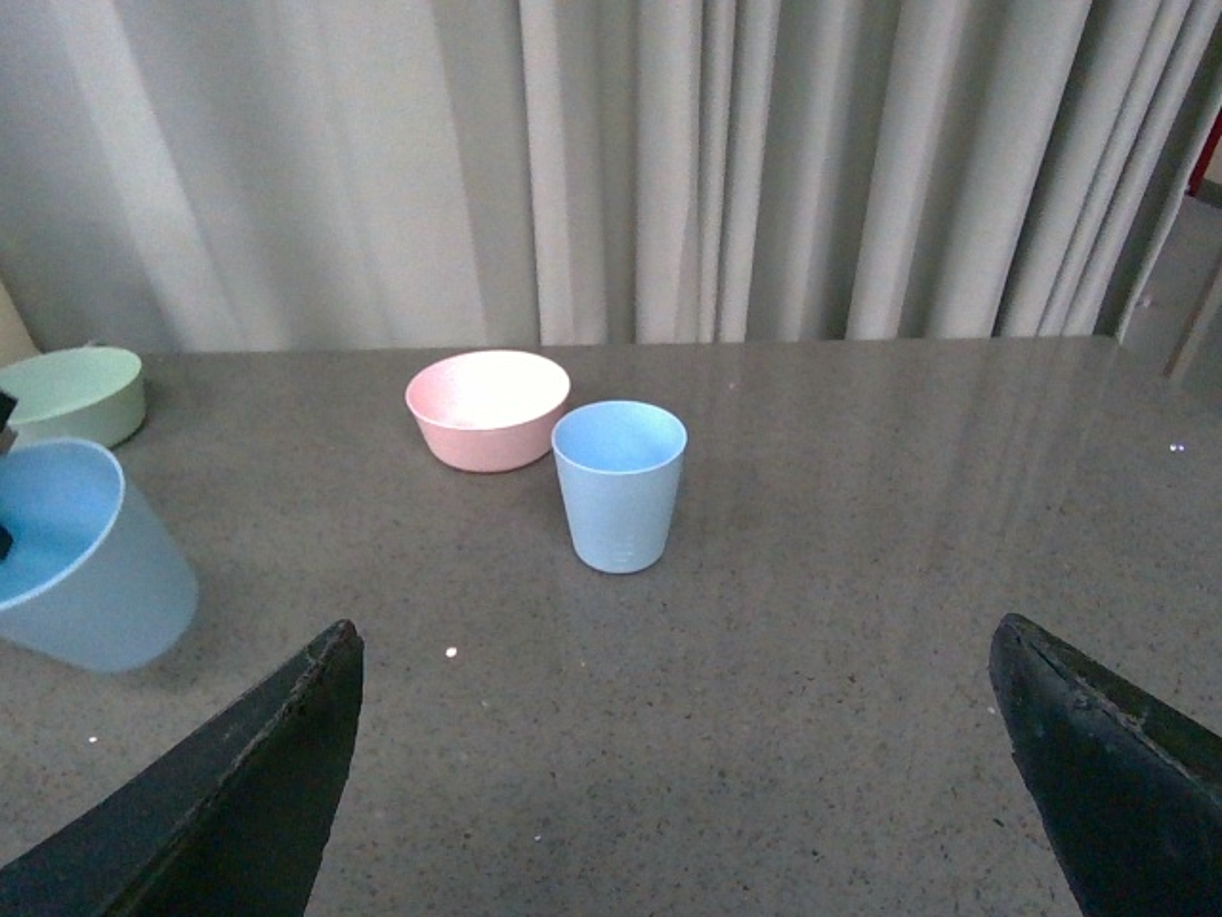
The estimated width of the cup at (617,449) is 6.5 cm.
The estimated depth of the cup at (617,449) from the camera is 47.4 cm.
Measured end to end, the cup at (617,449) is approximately 10.3 cm.
